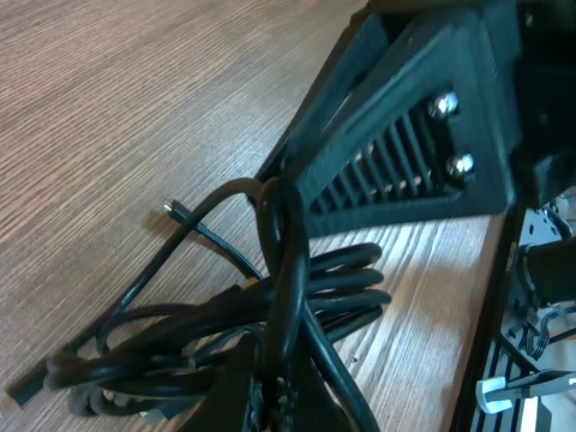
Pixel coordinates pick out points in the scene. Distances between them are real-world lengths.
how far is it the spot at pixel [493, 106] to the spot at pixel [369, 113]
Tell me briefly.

Somewhere around 0.033 m.

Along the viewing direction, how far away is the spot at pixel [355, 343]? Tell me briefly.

About 0.315 m.

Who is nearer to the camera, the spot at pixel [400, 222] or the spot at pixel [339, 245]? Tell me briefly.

The spot at pixel [400, 222], by the look of it.

